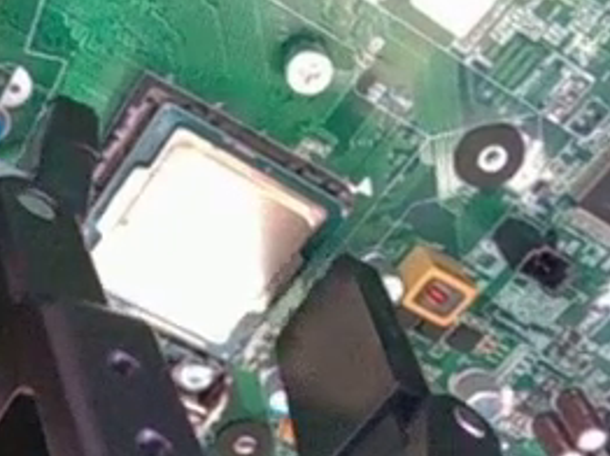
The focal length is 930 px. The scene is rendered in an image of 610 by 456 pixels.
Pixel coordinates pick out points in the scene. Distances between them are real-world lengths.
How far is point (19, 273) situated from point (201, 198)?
0.060 m

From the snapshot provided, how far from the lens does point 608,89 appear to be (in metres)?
0.164

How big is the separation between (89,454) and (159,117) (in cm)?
8.0

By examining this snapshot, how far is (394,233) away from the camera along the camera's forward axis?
0.170m

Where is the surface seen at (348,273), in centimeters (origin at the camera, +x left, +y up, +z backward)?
(-0.7, -0.8, -15.4)

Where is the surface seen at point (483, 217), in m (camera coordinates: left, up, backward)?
(-0.031, 0.002, -0.172)

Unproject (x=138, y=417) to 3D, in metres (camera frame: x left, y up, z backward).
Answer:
(0.015, -0.017, -0.081)

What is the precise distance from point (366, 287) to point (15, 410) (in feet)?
0.246

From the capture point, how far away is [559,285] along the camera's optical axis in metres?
0.179

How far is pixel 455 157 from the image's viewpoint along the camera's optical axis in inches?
6.48

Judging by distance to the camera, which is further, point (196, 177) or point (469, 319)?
point (469, 319)

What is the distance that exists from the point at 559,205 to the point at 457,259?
0.020m

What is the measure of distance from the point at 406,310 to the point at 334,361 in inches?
1.33

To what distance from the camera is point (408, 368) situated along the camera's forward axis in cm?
13.6

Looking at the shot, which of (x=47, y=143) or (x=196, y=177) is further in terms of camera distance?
(x=196, y=177)

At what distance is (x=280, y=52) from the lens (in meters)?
0.149

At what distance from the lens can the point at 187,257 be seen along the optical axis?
15.7 cm

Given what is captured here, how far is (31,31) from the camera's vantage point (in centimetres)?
13.9

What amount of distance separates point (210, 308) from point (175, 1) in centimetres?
5.4

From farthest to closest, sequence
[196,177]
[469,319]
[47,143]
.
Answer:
[469,319] > [196,177] > [47,143]

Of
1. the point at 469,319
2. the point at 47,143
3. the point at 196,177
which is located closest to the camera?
the point at 47,143

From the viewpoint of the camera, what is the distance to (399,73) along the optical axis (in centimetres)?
15.5

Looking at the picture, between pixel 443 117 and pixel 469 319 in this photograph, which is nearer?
pixel 443 117
